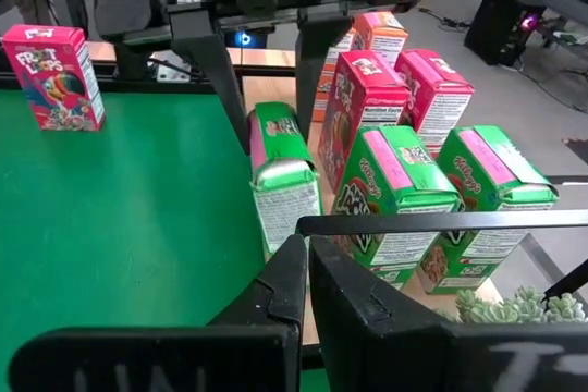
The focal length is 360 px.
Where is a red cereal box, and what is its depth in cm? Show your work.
Location: (46, 49)
Edge pixels: (39, 26), (68, 129)
Size in pixels = √((68 - 39)² + (129 - 26)²) = 107 px
Real size ≈ 12.2 cm
Distance = focal length × real size / size in pixels = 360 × 12.2 / 107 = 41.0 cm
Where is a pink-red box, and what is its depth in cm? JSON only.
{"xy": [440, 90], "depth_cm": 29.9}
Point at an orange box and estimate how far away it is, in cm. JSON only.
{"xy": [382, 34], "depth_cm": 38.6}
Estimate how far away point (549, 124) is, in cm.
229.7
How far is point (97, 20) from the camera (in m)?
0.191
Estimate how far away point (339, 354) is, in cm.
7.3
